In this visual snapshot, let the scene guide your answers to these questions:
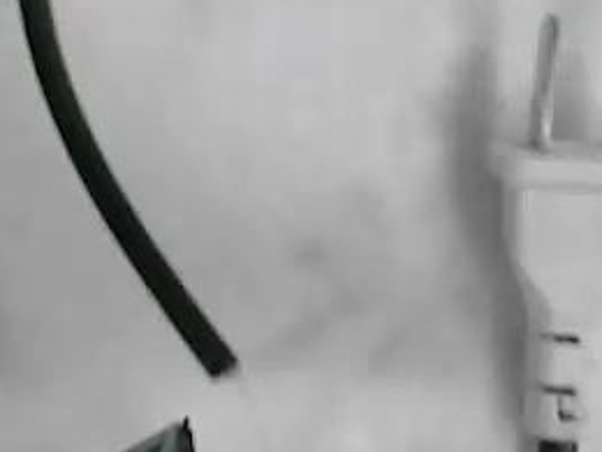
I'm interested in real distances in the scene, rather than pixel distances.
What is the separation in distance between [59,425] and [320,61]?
5.9 cm

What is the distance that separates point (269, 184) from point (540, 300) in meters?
0.04

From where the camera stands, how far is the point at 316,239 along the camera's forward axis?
140mm

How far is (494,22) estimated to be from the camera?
0.14 m

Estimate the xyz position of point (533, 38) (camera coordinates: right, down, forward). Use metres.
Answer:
(0.031, -0.025, 0.142)

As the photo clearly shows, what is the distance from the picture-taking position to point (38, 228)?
13.3 cm

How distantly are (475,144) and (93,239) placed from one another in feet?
0.17

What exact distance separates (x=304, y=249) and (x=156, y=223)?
0.065ft

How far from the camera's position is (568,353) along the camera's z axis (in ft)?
0.48

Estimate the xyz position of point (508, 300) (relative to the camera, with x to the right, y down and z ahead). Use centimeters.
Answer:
(2.8, 1.0, 14.5)

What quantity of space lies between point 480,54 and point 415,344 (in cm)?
4.0

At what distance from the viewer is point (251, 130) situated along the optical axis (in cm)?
13.6

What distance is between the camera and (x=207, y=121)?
0.14 m

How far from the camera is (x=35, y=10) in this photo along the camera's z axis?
0.13 m

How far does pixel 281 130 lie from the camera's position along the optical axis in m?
0.14

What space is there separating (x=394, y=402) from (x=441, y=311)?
0.046 ft

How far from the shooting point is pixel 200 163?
0.14 m

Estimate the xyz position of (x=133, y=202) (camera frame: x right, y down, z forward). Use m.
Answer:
(-0.022, -0.003, 0.134)
